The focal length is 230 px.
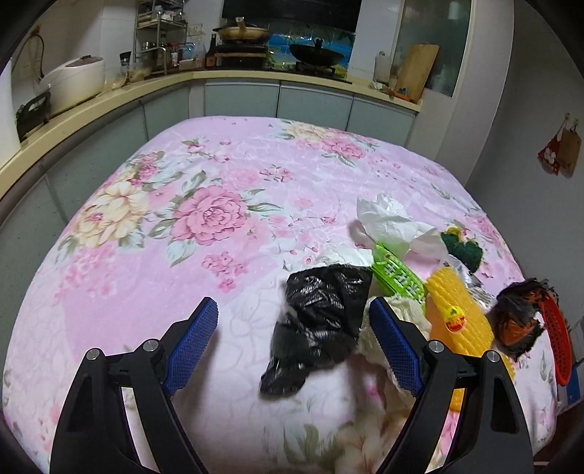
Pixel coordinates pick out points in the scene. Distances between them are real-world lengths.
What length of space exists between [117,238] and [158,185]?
0.288ft

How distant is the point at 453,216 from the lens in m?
0.28

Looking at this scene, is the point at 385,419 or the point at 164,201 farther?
the point at 164,201

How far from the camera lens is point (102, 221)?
17.9 cm

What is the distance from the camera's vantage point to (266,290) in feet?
0.53

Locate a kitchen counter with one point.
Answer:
(110,98)

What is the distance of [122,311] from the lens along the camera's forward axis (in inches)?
4.93

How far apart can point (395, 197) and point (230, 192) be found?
214 millimetres

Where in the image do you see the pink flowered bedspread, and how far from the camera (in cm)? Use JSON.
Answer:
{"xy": [204, 219], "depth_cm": 20.2}

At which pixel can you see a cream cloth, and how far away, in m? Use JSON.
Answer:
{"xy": [405, 314], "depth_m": 0.116}

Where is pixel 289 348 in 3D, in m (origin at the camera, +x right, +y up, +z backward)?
(-0.001, -0.056, -0.109)

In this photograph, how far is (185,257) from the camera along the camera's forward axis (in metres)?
0.17

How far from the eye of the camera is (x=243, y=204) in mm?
224

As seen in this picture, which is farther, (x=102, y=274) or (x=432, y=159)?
(x=432, y=159)

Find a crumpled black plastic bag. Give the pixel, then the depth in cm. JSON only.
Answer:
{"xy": [321, 321], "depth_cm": 11.2}

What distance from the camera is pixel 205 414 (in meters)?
0.09

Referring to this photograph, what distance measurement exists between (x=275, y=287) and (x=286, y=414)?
0.296ft

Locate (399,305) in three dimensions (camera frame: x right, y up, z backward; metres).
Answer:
(0.064, -0.038, -0.120)

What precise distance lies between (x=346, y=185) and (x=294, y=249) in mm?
138

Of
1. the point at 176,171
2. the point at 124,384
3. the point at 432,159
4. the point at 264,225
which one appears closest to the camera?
the point at 124,384

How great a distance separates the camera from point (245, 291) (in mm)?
157

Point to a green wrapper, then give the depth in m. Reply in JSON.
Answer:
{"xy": [398, 277], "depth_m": 0.141}
